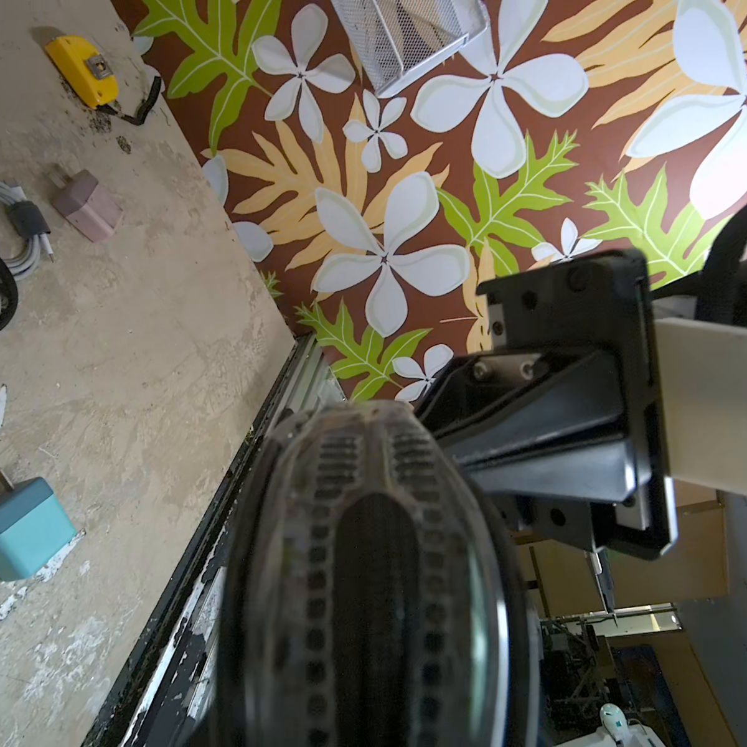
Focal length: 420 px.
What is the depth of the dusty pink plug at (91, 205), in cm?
36.9
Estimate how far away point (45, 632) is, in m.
0.277
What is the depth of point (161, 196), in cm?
50.9
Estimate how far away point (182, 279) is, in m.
0.501
